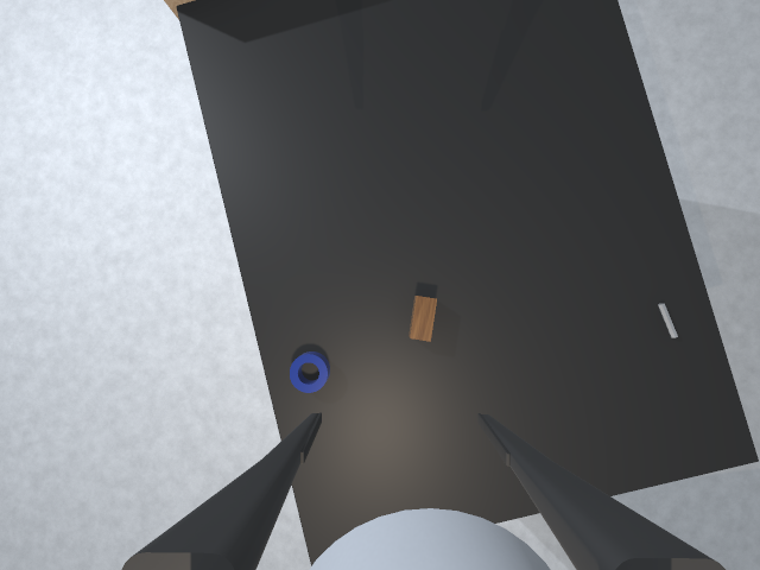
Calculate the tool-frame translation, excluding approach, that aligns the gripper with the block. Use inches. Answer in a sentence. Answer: 1.9 inches right and 1.0 inches up should do it.
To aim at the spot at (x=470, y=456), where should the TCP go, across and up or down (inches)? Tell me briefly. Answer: Approximately 4.8 inches right and 7.2 inches down.
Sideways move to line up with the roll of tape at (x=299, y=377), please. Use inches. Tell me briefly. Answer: Looks like 5.2 inches left.
